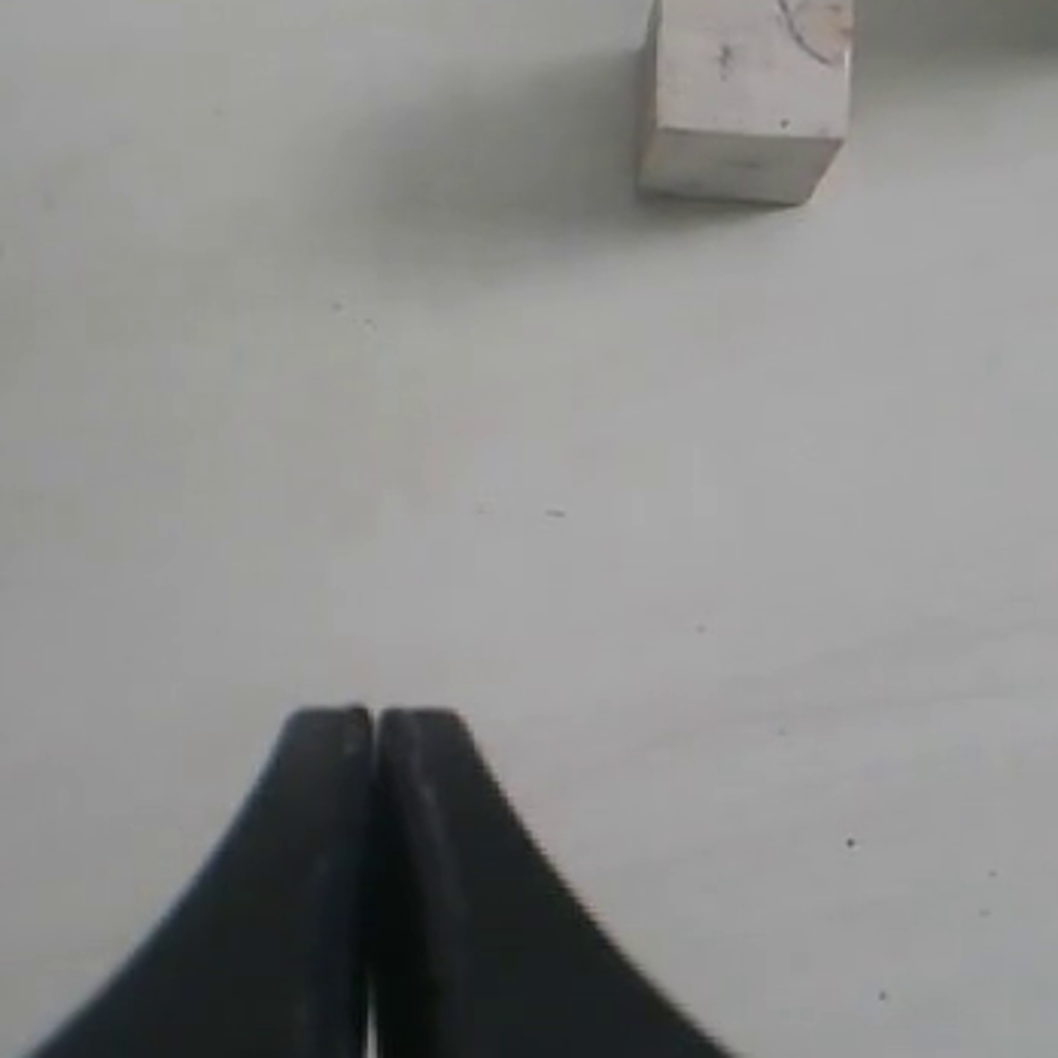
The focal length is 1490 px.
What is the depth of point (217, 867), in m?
0.090
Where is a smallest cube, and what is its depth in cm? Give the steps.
Location: (746, 101)
Opposite edges: (647, 78), (850, 88)
Size in the image = √((850 - 647)² + (88 - 78)²) = 203 px
True size ≈ 4.2 cm
Depth = focal length × true size / size in the image = 1490 × 4.2 / 203 = 30.8 cm
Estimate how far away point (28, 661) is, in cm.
33.9
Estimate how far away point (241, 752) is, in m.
0.330
